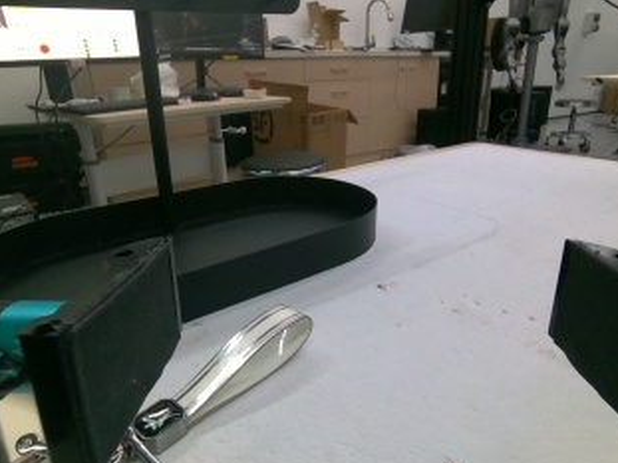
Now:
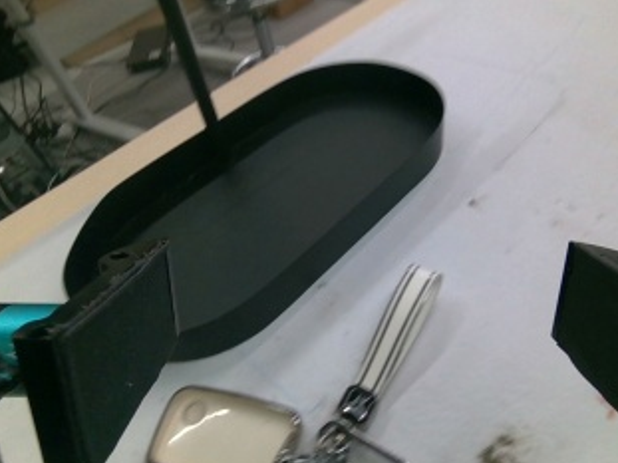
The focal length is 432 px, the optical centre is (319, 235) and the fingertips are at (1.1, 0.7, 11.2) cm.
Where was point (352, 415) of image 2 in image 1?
[147, 428]
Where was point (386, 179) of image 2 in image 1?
[291, 240]
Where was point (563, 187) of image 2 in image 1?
[474, 287]
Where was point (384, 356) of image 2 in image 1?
[214, 380]
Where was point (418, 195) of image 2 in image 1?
[331, 274]
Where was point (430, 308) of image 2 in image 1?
[291, 354]
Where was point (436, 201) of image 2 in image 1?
[346, 280]
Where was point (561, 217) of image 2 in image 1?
[463, 307]
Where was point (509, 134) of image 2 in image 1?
[438, 246]
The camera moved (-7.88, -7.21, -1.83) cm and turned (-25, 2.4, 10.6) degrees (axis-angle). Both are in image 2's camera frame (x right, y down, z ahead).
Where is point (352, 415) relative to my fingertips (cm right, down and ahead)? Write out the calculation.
Match in image 1: (147, 428)
Lens distortion: small
Corrected for the turn = (147, 428) rotated by (25, -2.4, -10.6) degrees = (163, 257)
Parallax in x = 163 - 352 = -189 px
Pixels from centre = 163 - 319 = -156 px
Depth = (focal length · move right - pixels from centre · move ahead) / parallax = (432 · (-7.88) - (-156) · (-1.83)) / (-189) = (-3404.16 - 285.48) / (-189) = -3689.64 / (-189) = 19.5 cm
Right of the camera = (x - centre x) · depth / focal length = (352 - 319) · 19.5 / 432 = 1.5 cm
Down from the camera = (y - centre y) · depth / focal length = (415 - 235) · 19.5 / 432 = 8.1 cm
From the fingertips = (right, down, depth) - fingertips = (1.5, 8.1, 19.5) - (1.1, 0.7, 11.2) = (0.4, 7.4, 8.3) cm
Between the fingers? no
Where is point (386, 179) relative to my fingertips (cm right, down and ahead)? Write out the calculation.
Match in image 1: (291, 240)
Lens distortion: small
Corrected for the turn = (291, 240) rotated by (25, -2.4, -10.6) degrees = (252, 48)
Parallax in x = 252 - 386 = -134 px
Pixels from centre = 252 - 319 = -67 px
Depth = (focal length · move right - pixels from centre · move ahead) / parallax = (432 · (-7.88) - (-67) · (-1.83)) / (-134) = (-3404.16 - 122.61) / (-134) = -3526.77 / (-134) = 26.3 cm
Right of the camera = (x - centre x) · depth / focal length = (386 - 319) · 26.3 / 432 = 4.1 cm
Down from the camera = (y - centre y) · depth / focal length = (179 - 235) · 26.3 / 432 = -3.4 cm
From the fingertips = (right, down, depth) - fingertips = (4.1, -3.4, 26.3) - (1.1, 0.7, 11.2) = (3.0, -4.1, 15.1) cm
Between the fingers? no
